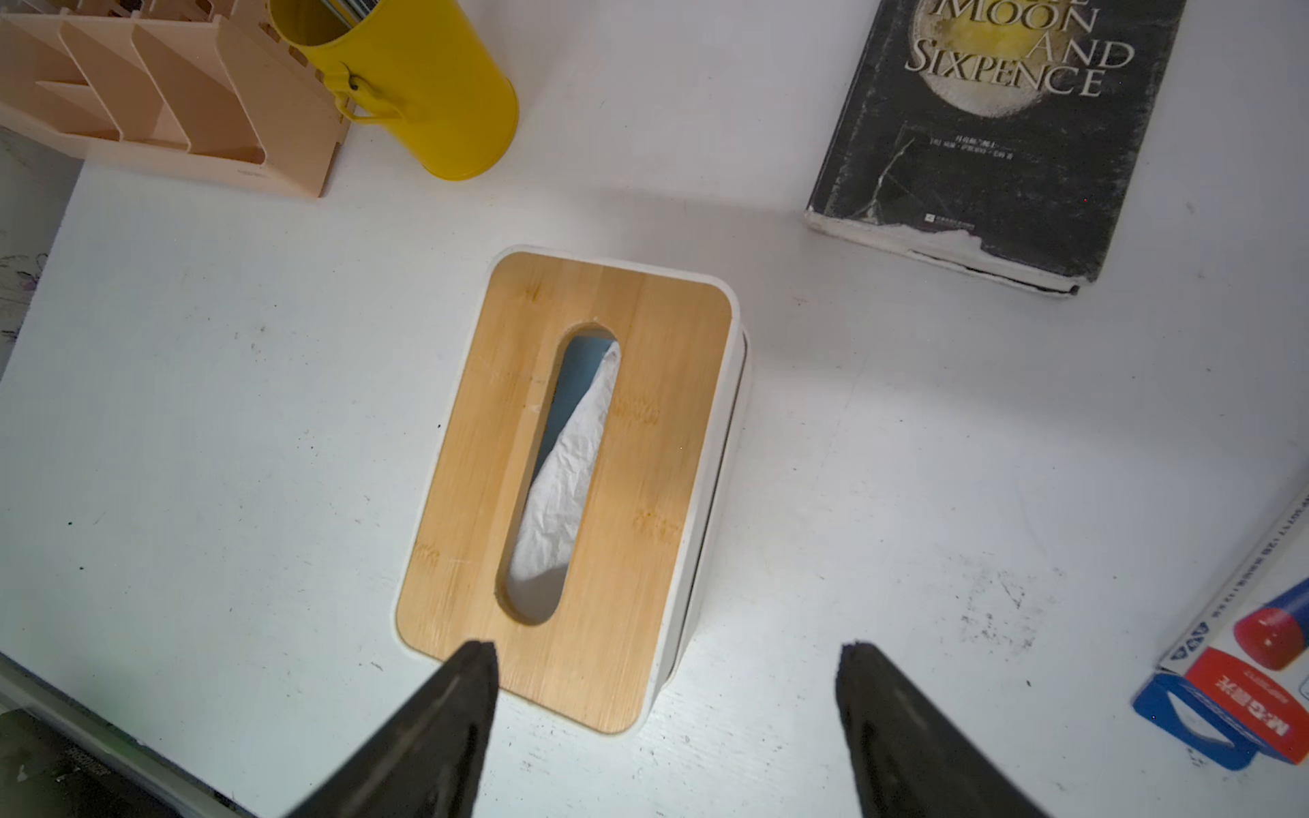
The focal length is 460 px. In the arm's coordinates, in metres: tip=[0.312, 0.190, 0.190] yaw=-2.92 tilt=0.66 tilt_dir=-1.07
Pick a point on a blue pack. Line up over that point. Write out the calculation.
Blue pack: at (577, 360)
Where the gripper would land: (727, 553)
Error right in the image: about -0.059 m
Error up in the image: about 0.088 m
Image right, in the arm's axes = (cos(yaw), sin(yaw)) = (cos(-2.92), sin(-2.92)) = (-0.976, -0.220)
Image up, in the arm's axes = (-sin(yaw), cos(yaw)) = (0.220, -0.976)
Move = error right * image right + error up * image up = -0.059 * (-0.976, -0.220) + 0.088 * (0.220, -0.976) = (0.077, -0.073) m
Goal = tip + move = (0.312, 0.190) + (0.077, -0.073) = (0.389, 0.117) m
Distance to move = sqrt(0.077^2 + (-0.073)^2) = 0.106 m
Lined up to begin with (within 0.02 m)? 0.106 >= 0.02, so no
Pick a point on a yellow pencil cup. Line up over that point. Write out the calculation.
Yellow pencil cup: at (417, 76)
Where the gripper would land: (727, 553)
Error right in the image: about -0.173 m
Error up in the image: about 0.260 m
Image right, in the arm's axes = (cos(yaw), sin(yaw)) = (cos(-2.92), sin(-2.92)) = (-0.976, -0.220)
Image up, in the arm's axes = (-sin(yaw), cos(yaw)) = (0.220, -0.976)
Move = error right * image right + error up * image up = -0.173 * (-0.976, -0.220) + 0.260 * (0.220, -0.976) = (0.226, -0.216) m
Goal = tip + move = (0.312, 0.190) + (0.226, -0.216) = (0.538, -0.026) m
Distance to move = sqrt(0.226^2 + (-0.216)^2) = 0.313 m
Lined up to begin with (within 0.02 m)? 0.313 >= 0.02, so no
